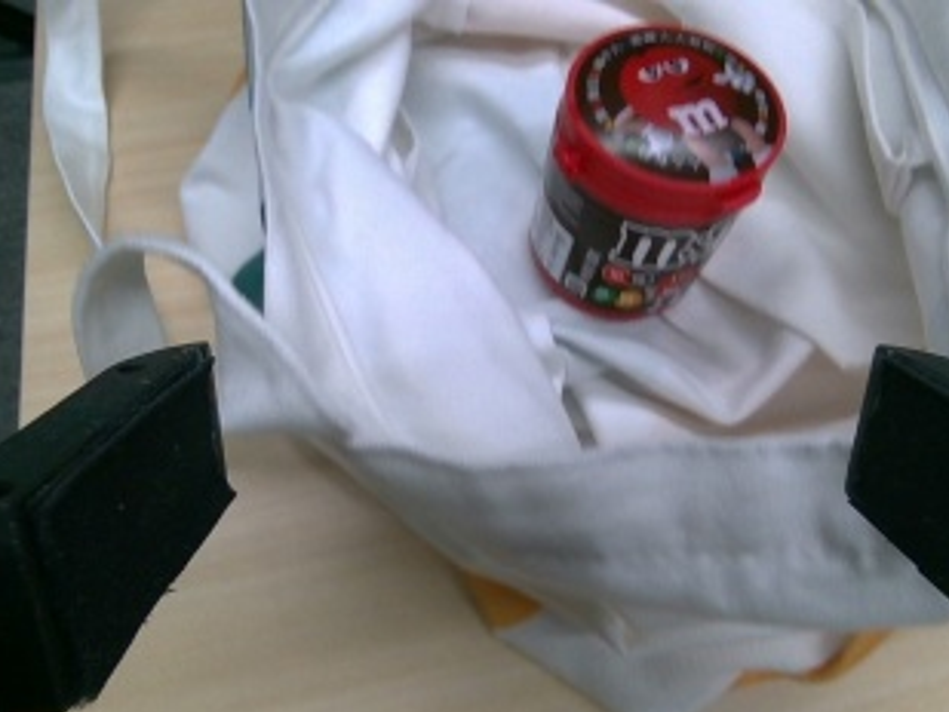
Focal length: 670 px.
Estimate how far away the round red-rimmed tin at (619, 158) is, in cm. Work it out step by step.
True span ≈ 5.6 cm
Edge pixels: (556, 129), (736, 214)
Span in the image = √((736 − 556)² + (214 − 129)²) = 199 px
Depth = focal length × true span ÷ span in the image = 670 × 5.6 ÷ 199 = 18.9 cm
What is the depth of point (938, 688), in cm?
20.3
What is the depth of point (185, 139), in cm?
28.1
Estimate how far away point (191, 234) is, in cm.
25.9
